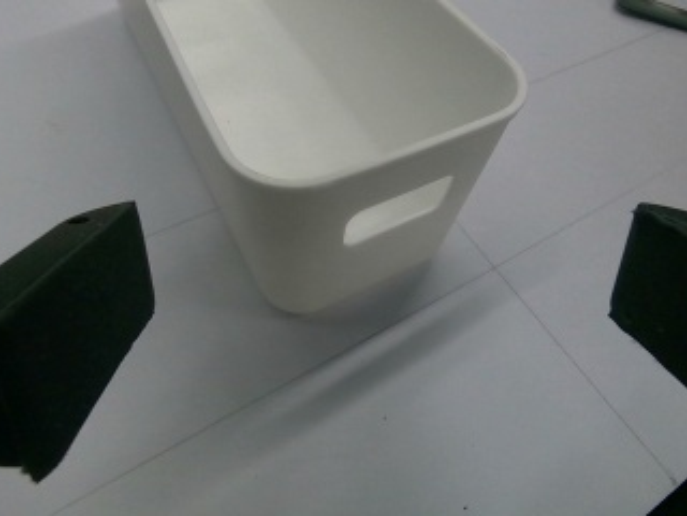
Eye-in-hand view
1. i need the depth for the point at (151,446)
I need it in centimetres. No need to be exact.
17
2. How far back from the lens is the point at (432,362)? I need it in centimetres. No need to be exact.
19
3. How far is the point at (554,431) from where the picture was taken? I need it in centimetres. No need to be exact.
18
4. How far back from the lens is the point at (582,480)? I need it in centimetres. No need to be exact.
17
